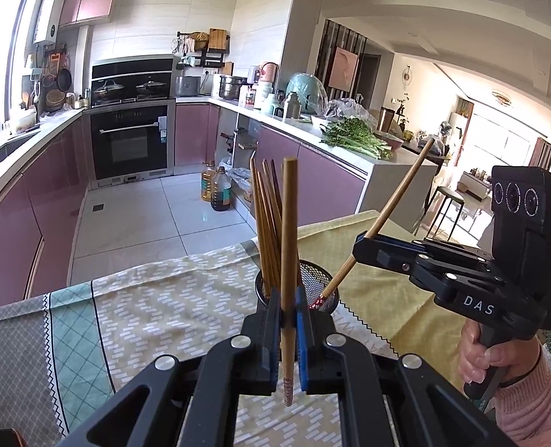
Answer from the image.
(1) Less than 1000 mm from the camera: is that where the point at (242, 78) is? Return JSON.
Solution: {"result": false}
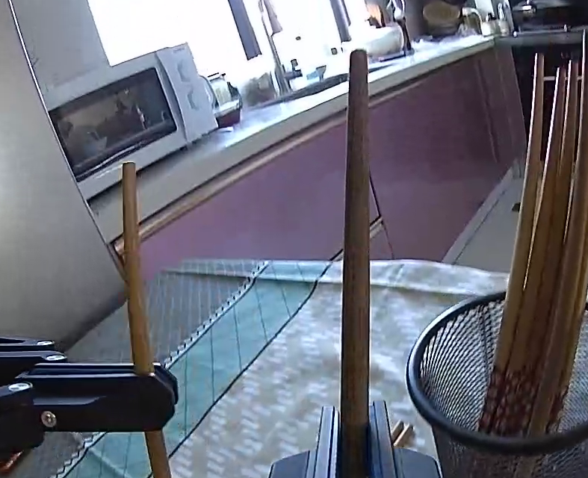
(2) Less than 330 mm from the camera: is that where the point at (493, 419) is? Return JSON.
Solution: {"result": true}
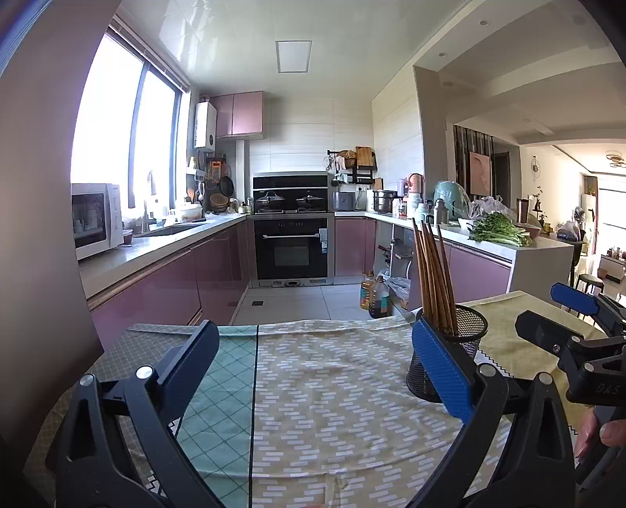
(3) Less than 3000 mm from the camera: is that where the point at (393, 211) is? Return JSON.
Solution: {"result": true}
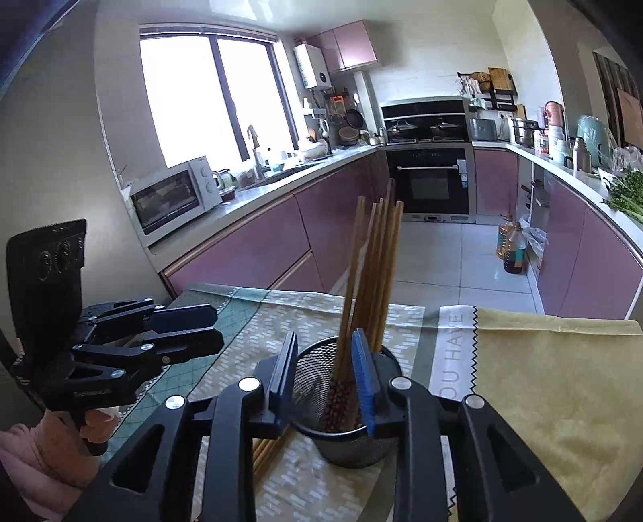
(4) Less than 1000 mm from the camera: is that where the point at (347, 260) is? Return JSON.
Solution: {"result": false}
